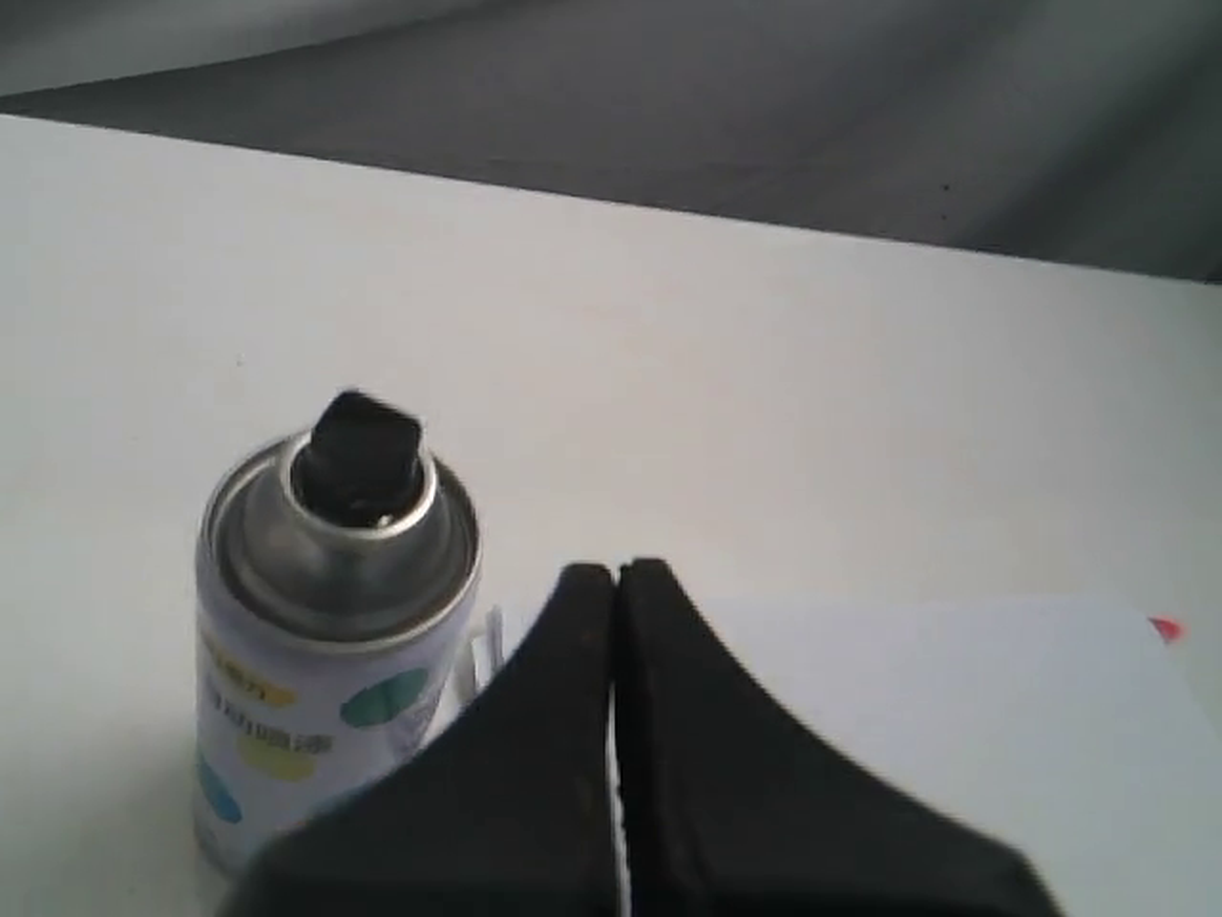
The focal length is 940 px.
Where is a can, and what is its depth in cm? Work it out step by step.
Position in the image: (337, 553)
Endpoints: (197, 630), (460, 632)
Size in the image = sqrt((460 - 197)^2 + (632 - 630)^2) = 263 px
Real size ≈ 5.5 cm
Depth = focal length * real size / size in the image = 940 * 5.5 / 263 = 19.7 cm
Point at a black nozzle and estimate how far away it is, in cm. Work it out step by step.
Position in the image: (358, 476)
Endpoints: (336, 522), (389, 408)
Size in the image = sqrt((389 - 336)^2 + (522 - 408)^2) = 126 px
Real size ≈ 2.5 cm
Depth = focal length * real size / size in the image = 940 * 2.5 / 126 = 18.7 cm
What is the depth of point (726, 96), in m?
0.866
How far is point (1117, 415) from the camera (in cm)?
57.3
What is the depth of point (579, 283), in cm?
51.3
